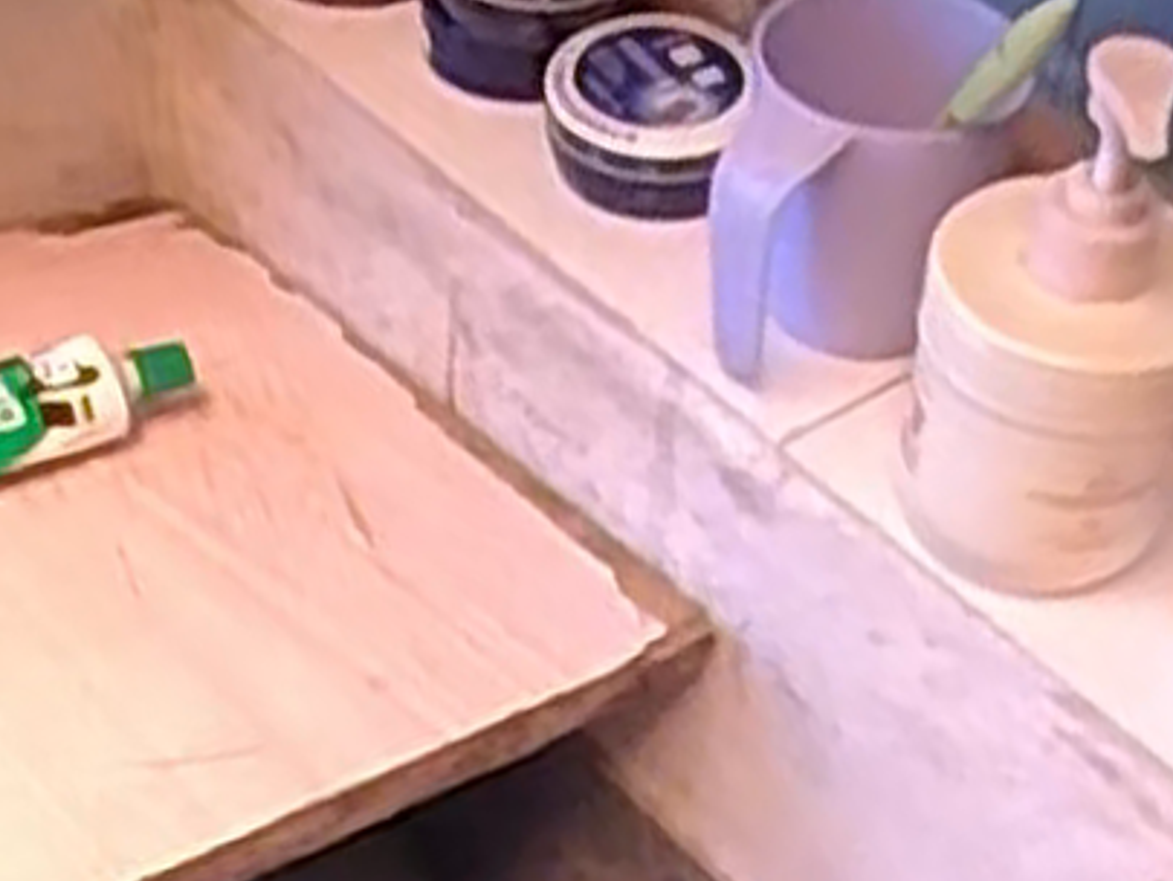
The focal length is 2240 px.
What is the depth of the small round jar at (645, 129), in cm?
72.8
